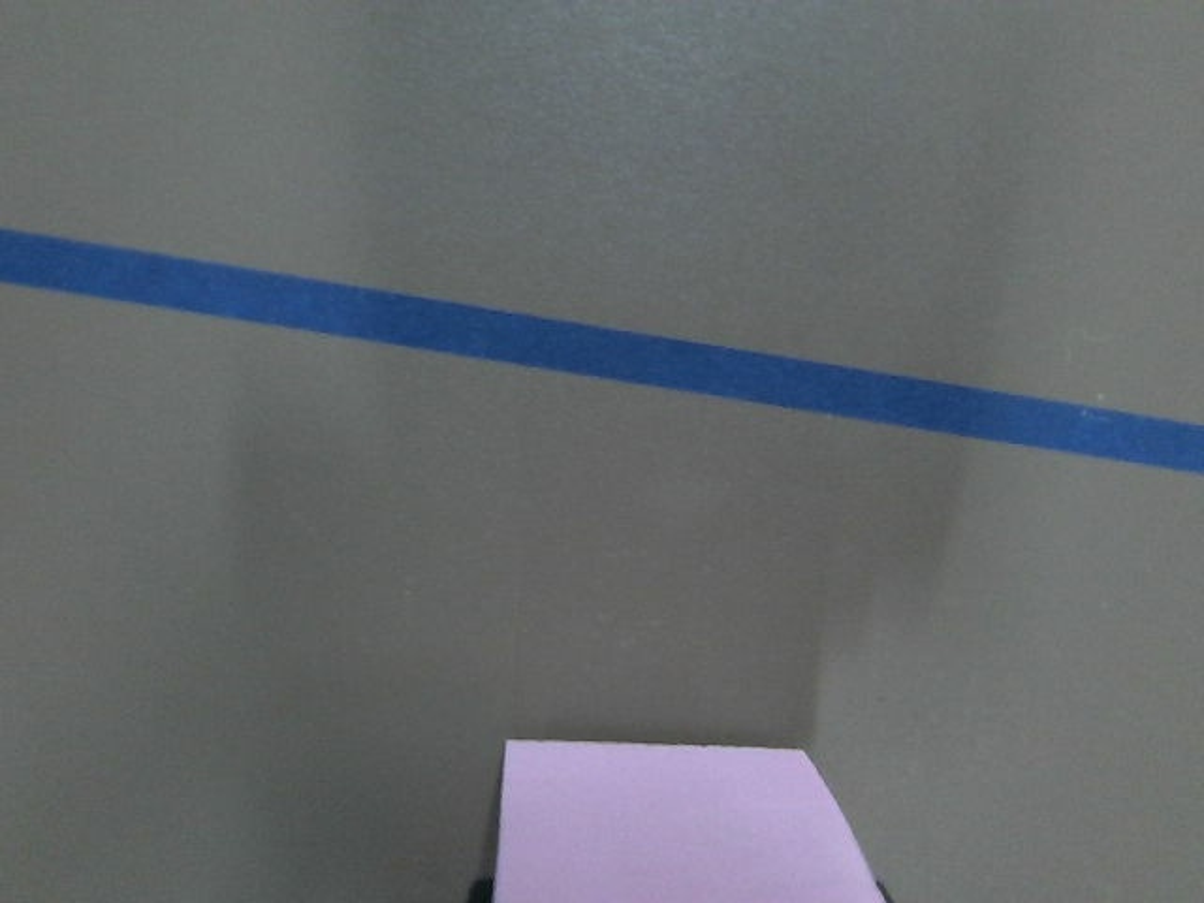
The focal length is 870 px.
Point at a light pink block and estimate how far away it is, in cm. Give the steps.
Location: (608, 823)
Opposite edges: (501, 822), (843, 822)
Span in the image = 843 − 501 = 342 px
Real span ≈ 6.1 cm
Distance from the camera = focal length × real span ÷ span in the image = 870 × 6.1 ÷ 342 = 15.5 cm
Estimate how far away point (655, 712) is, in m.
0.18
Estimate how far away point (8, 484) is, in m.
0.17
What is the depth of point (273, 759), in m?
0.18
